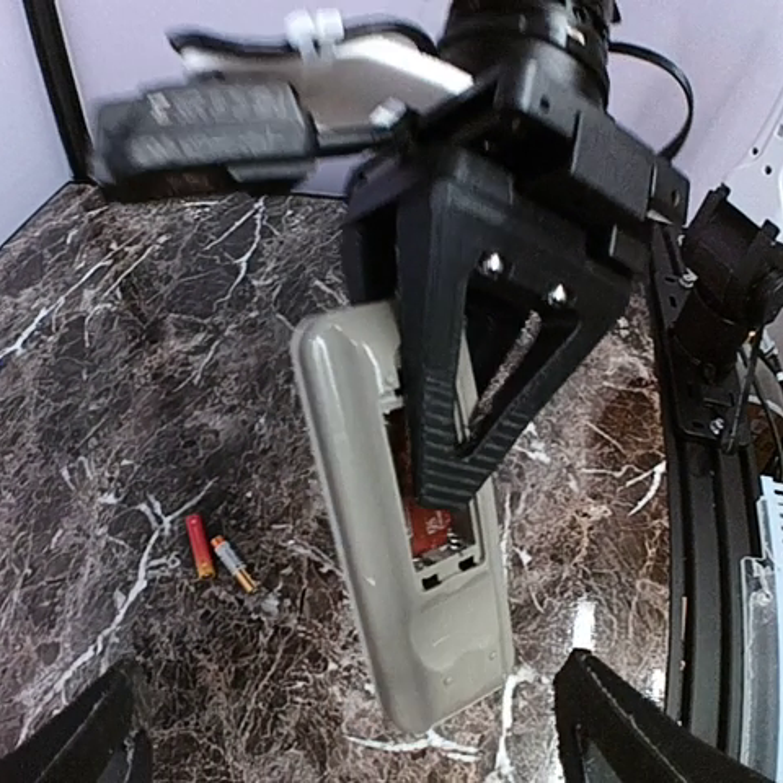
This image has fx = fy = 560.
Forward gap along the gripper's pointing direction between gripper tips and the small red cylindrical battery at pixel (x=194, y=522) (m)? 0.212m.
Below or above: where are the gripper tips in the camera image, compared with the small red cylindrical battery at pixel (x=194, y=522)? Below.
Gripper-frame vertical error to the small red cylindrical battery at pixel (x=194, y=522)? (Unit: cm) 12.4cm down.
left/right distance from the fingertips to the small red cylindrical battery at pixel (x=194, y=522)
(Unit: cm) 9.6cm to the left.
